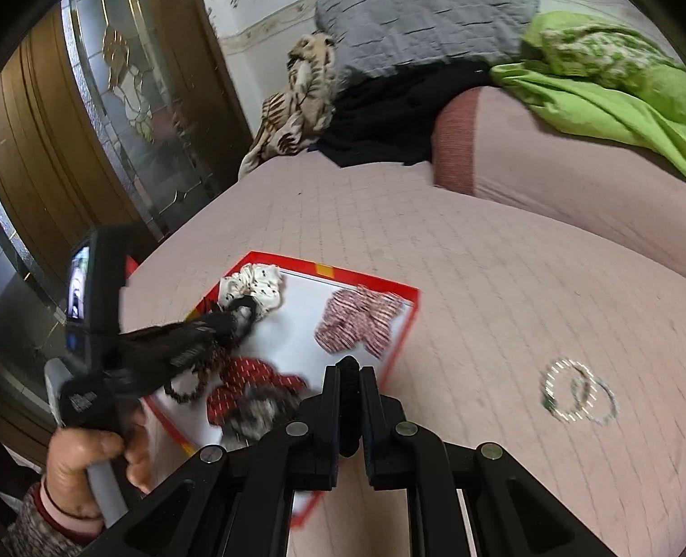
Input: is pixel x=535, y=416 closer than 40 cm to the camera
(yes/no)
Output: yes
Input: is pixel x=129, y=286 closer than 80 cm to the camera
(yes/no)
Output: yes
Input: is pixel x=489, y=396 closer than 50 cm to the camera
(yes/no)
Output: yes
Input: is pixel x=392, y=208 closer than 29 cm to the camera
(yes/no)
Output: no
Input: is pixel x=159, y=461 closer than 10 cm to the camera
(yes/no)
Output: no
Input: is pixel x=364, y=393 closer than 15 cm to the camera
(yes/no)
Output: yes
